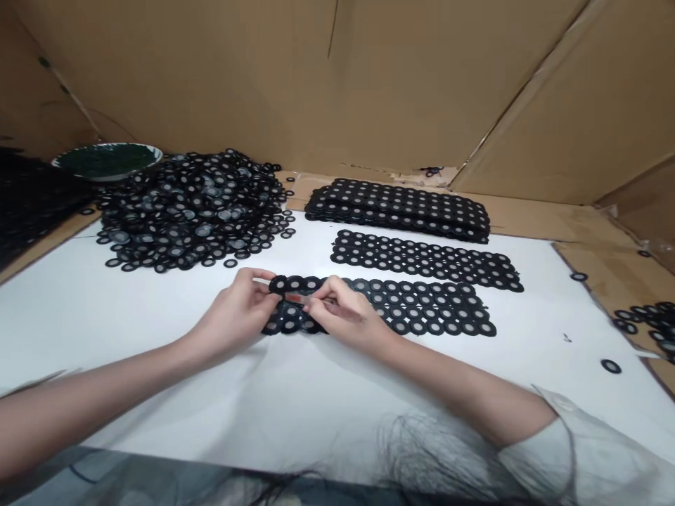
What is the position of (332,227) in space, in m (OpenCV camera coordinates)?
(-0.010, -0.061, 0.403)

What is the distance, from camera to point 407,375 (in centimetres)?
20.7

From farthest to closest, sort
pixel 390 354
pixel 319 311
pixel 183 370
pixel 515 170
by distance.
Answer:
pixel 515 170, pixel 319 311, pixel 390 354, pixel 183 370

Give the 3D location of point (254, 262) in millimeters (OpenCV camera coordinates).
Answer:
(-124, 18, 327)

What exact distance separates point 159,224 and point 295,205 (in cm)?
22.1

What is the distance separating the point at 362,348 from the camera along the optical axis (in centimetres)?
21.8

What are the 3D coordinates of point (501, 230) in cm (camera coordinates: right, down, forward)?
(32.7, -6.1, 45.7)

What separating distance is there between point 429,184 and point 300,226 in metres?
0.36

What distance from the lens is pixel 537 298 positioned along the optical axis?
13.29 inches

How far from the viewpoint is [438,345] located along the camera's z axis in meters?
0.27

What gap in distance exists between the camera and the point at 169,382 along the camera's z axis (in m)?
0.17

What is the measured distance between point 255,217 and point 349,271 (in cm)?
19.8

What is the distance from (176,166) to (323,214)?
26.0 centimetres

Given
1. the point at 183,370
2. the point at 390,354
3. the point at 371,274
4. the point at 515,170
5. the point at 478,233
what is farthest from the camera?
the point at 515,170

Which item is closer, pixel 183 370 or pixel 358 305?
pixel 183 370

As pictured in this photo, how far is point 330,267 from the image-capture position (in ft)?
1.09

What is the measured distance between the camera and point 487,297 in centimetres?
32.7

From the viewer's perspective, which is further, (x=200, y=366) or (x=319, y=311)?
(x=319, y=311)

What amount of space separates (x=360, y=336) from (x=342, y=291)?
0.196 ft

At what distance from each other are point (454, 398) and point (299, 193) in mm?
460

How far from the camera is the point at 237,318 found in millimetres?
195

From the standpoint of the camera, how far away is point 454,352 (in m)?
0.26

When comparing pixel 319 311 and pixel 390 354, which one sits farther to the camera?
pixel 319 311
